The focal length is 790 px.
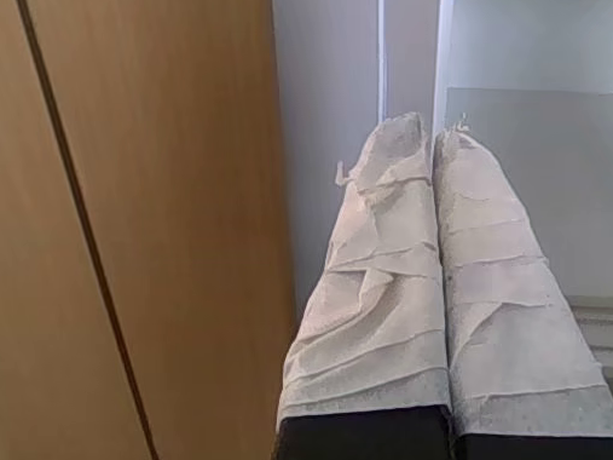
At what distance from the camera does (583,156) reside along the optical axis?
120.7cm

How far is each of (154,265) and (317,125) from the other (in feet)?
0.624

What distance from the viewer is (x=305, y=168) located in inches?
29.37

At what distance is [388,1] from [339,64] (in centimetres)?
6.8

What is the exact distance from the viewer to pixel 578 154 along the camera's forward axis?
121.2 centimetres

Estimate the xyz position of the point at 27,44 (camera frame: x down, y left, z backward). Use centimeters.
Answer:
(-12.8, 19.1, -54.5)

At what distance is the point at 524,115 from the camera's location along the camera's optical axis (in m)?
1.293

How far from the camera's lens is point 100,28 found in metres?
0.534

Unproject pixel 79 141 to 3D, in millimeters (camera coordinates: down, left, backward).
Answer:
(-67, 170, -597)

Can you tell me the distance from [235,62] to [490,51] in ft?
2.813

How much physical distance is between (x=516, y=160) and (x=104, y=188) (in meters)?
0.754

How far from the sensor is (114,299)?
2.337 ft

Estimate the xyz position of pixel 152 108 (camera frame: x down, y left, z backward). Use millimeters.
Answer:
(-88, 111, -573)

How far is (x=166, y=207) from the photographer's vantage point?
0.634 m

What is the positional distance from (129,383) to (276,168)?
12.16 inches

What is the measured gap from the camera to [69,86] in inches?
22.33

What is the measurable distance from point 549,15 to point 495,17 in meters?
0.087

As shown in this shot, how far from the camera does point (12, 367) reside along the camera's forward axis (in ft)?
2.579
